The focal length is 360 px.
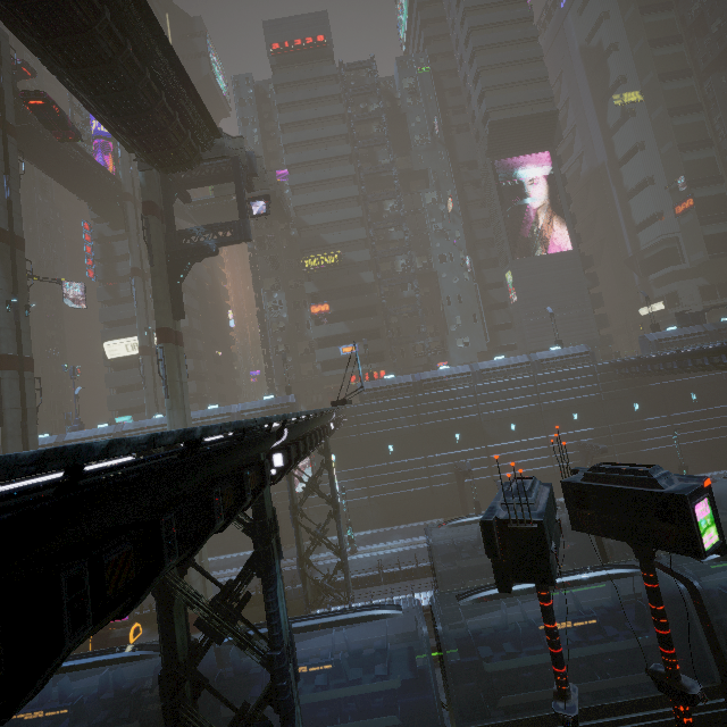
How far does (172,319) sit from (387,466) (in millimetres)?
22665

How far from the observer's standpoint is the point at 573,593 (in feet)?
42.5

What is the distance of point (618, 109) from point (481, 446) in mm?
65441

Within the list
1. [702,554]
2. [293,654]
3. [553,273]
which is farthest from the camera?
[553,273]

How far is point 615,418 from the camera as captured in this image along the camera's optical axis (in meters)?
35.5

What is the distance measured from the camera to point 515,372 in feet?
119

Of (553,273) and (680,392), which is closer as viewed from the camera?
(680,392)

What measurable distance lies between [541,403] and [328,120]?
45559 mm

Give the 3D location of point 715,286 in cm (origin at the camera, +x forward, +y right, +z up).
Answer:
(5631, 5446, 1188)

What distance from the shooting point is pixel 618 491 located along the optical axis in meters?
8.09

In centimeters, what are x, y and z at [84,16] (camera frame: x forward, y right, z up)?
(1373, -1054, 1311)

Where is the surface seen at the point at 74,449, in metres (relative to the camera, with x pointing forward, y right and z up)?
(2.04, -1.62, -0.48)

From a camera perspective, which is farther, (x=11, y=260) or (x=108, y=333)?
(x=108, y=333)

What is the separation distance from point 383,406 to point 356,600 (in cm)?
1701

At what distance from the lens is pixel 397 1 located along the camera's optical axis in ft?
218

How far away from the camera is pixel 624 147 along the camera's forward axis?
202ft

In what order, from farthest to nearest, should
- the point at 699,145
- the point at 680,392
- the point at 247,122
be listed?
the point at 699,145 → the point at 247,122 → the point at 680,392

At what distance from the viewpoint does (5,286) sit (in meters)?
24.8

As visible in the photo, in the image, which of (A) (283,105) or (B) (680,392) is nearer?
(B) (680,392)

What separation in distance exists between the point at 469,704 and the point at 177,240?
29.7 m

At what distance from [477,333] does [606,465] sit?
137 feet

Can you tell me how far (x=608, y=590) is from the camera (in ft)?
57.1

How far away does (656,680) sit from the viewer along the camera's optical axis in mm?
8055
